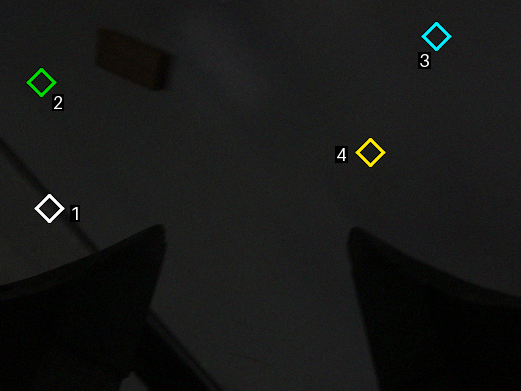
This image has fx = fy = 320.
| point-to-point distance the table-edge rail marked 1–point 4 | 0.35 m |
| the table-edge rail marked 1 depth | 0.36 m |
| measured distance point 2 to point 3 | 0.34 m |
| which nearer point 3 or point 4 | point 3 |
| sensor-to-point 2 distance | 0.31 m |
